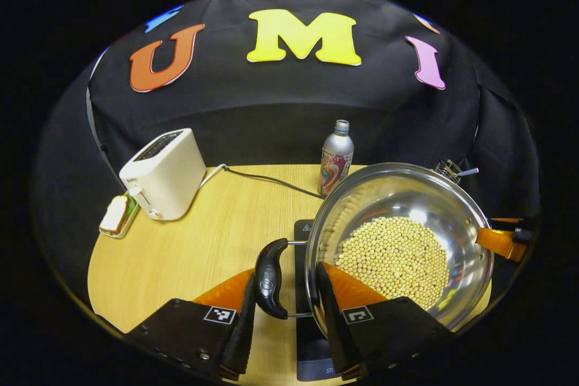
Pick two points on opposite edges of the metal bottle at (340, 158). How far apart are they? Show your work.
Physical size ≈ 5.8 cm
Edge pixels: (321, 156), (351, 160)
Apparent size = sqrt((351 - 321)^2 + (160 - 156)^2) = 30 px
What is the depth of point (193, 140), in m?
0.362
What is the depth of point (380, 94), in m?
0.419
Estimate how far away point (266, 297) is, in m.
0.107
